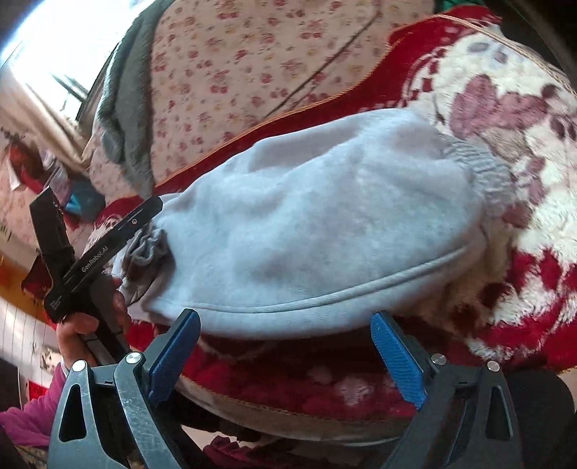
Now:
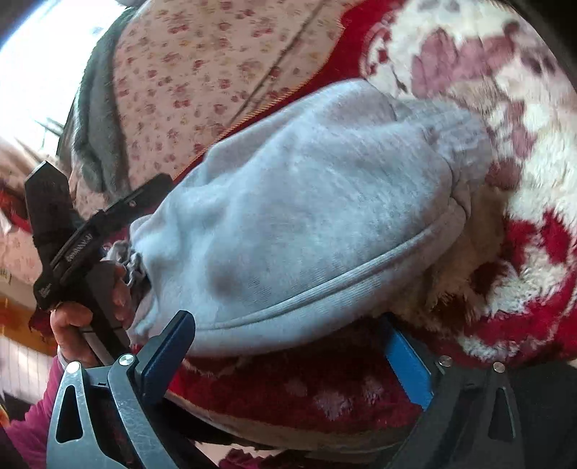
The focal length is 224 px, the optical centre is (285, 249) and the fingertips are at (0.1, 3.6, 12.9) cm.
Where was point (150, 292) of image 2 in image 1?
[171, 269]
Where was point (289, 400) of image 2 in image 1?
[310, 387]
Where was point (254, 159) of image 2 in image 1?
[317, 162]
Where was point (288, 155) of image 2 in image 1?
[353, 167]
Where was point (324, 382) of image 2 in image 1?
[349, 369]
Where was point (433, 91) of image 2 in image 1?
[469, 130]
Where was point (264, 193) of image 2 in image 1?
[329, 195]
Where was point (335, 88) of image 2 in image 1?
[392, 113]
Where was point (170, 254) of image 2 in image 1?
[200, 235]
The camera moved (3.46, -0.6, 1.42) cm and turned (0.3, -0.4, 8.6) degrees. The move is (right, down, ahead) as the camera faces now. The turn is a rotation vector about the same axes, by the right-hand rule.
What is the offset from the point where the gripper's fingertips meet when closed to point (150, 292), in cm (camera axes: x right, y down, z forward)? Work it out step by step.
Match in image 1: (171, 269)
Lens distortion: too large to triangulate
Estimated depth ≈ 25.6 cm
Right of the camera ≈ -18.1 cm
Down from the camera ≈ 5.8 cm
Offset = (right, down, depth) - fingertips = (-18.1, 5.8, 25.6) - (0.1, 3.6, 12.9) = (-18.2, 2.2, 12.7) cm
Between the fingers? no
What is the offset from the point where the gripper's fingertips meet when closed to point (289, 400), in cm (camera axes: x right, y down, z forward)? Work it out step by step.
Match in image 1: (310, 387)
Lens distortion: too large to triangulate
Estimated depth ≈ 13.6 cm
Right of the camera ≈ 0.3 cm
Down from the camera ≈ 11.1 cm
Offset = (right, down, depth) - fingertips = (0.3, 11.1, 13.6) - (0.1, 3.6, 12.9) = (0.2, 7.5, 0.7) cm
Between the fingers? no
